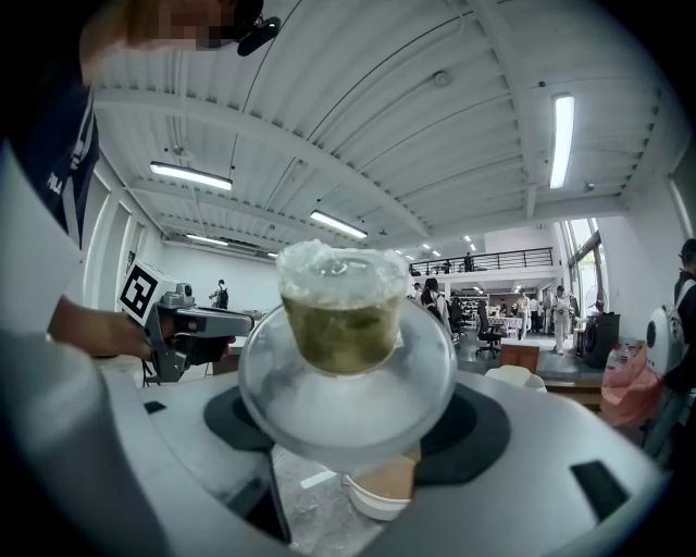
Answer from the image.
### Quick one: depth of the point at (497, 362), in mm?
2222 millimetres

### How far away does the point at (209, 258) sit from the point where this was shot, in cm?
432.3 centimetres

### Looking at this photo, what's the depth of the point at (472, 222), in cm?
261.5 centimetres

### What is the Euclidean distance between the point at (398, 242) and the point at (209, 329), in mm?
4093 millimetres

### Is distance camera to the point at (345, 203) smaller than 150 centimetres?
no

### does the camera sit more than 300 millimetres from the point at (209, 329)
no

